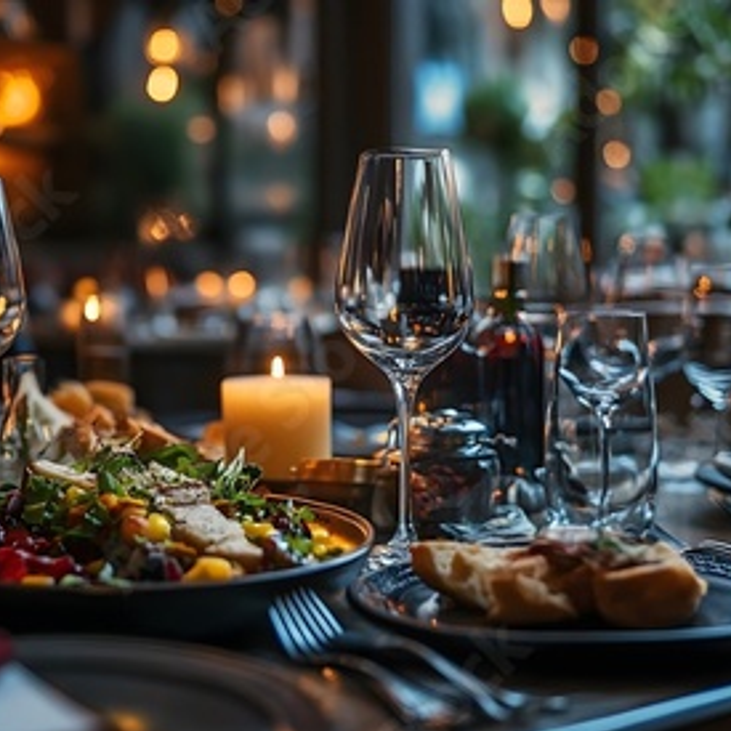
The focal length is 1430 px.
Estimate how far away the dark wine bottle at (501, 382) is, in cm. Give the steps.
Edge pixels: (495, 260), (539, 481)
Actual size ≈ 22.3 cm
Apparent size = sqrt((539 - 495)^2 + (481 - 260)^2) = 225 px
Depth = focal length * actual size / apparent size = 1430 * 22.3 / 225 = 141.7 cm
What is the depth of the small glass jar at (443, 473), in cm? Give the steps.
Edge pixels: (437, 409), (437, 537)
Actual size ≈ 10.8 cm
Apparent size = 537 - 409 = 128 px
Depth = focal length * actual size / apparent size = 1430 * 10.8 / 128 = 120.7 cm
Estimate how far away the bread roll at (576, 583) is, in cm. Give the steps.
Edge pixels: (415, 572), (706, 581)
Actual size ≈ 17.2 cm
Apparent size = sqrt((706 - 415)^2 + (581 - 572)^2) = 291 px
Depth = focal length * actual size / apparent size = 1430 * 17.2 / 291 = 84.5 cm
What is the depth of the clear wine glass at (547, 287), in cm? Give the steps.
Edge pixels: (513, 214), (552, 347)
Actual size ≈ 16.5 cm
Apparent size = sqrt((552 - 513)^2 + (347 - 214)^2) = 139 px
Depth = focal length * actual size / apparent size = 1430 * 16.5 / 139 = 169.7 cm
